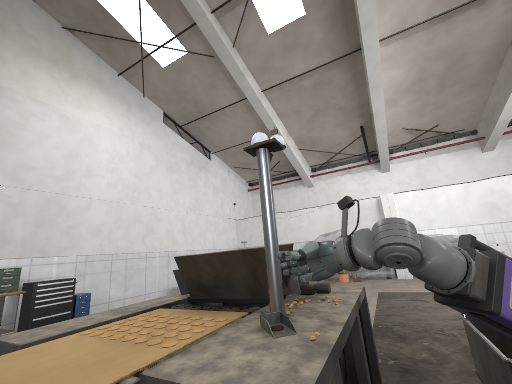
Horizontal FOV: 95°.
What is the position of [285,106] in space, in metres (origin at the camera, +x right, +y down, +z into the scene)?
(1.034, -2.997, 8.227)

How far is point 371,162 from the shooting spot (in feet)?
33.012

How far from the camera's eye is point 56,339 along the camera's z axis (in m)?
1.002

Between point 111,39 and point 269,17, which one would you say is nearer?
point 269,17

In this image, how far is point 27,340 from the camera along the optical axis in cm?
102.3

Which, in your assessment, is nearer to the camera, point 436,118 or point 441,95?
point 441,95

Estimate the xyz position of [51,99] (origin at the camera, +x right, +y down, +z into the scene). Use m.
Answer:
(-4.810, -2.176, 5.520)

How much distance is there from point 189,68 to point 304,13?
11.486ft

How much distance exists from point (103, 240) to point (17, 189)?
2002 millimetres

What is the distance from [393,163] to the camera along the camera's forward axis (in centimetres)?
1022.9

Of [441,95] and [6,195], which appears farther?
[441,95]

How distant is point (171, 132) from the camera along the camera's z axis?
8773 millimetres

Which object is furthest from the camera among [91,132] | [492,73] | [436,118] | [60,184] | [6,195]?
[436,118]

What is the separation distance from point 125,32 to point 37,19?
1.867 meters

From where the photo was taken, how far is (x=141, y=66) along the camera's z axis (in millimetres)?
7019

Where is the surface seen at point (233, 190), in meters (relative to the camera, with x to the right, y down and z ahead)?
(-1.134, -0.076, 11.823)

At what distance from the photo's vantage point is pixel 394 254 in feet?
1.162

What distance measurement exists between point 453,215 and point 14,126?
1181.4 centimetres

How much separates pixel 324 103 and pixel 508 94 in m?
4.990

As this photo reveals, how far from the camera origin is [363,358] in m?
1.118

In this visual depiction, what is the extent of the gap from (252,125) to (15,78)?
21.267ft

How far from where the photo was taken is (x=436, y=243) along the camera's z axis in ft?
1.231

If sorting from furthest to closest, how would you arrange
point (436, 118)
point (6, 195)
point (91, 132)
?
1. point (436, 118)
2. point (91, 132)
3. point (6, 195)
